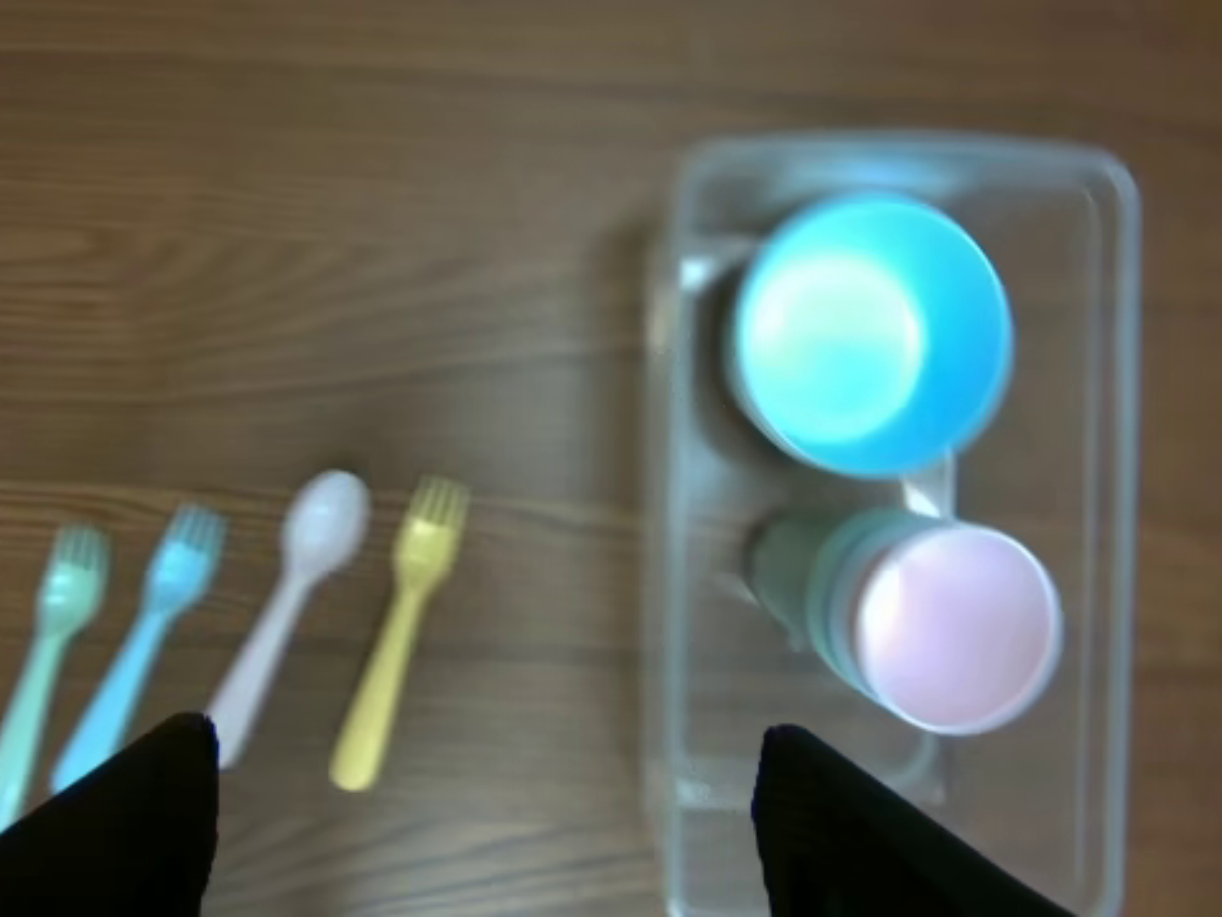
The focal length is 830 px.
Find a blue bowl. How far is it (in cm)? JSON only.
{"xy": [871, 334], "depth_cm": 40.6}
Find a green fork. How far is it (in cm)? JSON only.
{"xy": [36, 673], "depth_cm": 40.1}
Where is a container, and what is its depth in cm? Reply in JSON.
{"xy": [663, 485], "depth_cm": 41.9}
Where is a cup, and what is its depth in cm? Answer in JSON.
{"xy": [938, 625], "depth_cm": 29.5}
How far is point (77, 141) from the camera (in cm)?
40.0
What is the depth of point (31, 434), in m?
0.401
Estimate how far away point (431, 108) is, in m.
0.409
